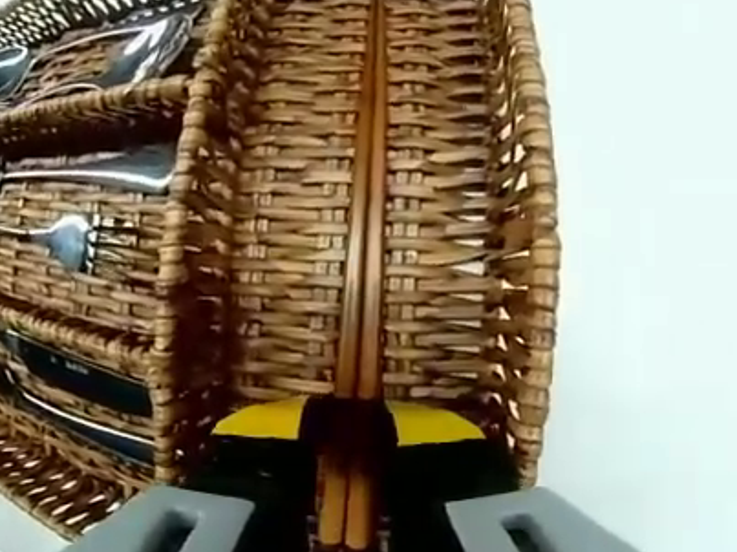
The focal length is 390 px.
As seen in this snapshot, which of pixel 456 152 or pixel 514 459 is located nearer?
pixel 514 459

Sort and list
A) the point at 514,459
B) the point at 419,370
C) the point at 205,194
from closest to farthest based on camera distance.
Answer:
the point at 514,459 → the point at 205,194 → the point at 419,370

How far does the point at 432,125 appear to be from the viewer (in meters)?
0.132

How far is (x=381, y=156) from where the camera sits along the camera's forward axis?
13.0 cm

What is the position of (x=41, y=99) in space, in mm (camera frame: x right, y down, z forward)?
(-185, -95, 143)

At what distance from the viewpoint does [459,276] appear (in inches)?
5.07

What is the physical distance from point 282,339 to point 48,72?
0.210 metres

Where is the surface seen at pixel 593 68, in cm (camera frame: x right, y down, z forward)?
(10.6, -9.1, 13.7)

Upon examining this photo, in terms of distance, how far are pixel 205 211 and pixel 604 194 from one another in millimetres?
147

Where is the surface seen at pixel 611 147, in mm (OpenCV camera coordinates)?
(105, -51, 135)

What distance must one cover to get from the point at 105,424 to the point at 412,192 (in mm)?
161

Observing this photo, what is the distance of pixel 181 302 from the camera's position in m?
0.094

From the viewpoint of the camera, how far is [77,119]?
4.40 inches

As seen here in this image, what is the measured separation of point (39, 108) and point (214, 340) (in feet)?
0.381

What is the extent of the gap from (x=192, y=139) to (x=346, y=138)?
0.059 m

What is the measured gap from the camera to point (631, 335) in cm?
13.1

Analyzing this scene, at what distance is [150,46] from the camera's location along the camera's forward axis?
0.121m

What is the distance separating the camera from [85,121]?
0.114m

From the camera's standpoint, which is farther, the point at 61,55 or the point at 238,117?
the point at 61,55

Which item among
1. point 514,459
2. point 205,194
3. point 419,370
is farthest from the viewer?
point 419,370

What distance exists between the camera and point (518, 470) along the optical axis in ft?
0.263

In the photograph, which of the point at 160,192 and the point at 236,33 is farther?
the point at 160,192

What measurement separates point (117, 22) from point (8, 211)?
0.122 meters
